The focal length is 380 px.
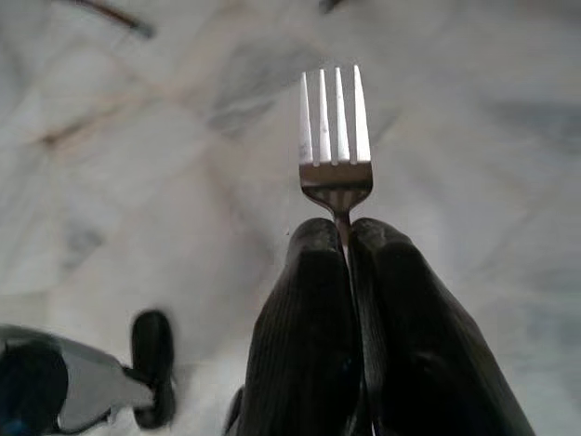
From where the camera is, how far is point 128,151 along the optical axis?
0.79 metres

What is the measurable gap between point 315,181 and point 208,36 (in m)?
0.82

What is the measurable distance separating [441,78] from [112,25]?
744 millimetres

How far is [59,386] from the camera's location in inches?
13.47

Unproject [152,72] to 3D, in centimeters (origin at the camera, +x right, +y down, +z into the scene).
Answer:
(-30.2, -31.8, 81.2)

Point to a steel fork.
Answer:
(336, 181)

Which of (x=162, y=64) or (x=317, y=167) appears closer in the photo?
(x=317, y=167)

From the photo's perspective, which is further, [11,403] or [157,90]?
[157,90]

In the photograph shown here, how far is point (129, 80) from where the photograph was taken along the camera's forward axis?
0.82 m

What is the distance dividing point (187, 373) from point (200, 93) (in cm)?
55.2

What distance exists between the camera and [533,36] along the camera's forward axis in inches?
31.94

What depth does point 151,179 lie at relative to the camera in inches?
30.44

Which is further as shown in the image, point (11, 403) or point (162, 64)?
point (162, 64)

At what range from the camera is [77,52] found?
0.84 meters

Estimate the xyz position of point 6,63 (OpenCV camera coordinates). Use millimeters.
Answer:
(-667, -362, 866)

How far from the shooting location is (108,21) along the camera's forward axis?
2.777ft

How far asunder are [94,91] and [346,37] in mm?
565

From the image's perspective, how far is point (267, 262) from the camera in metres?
0.67
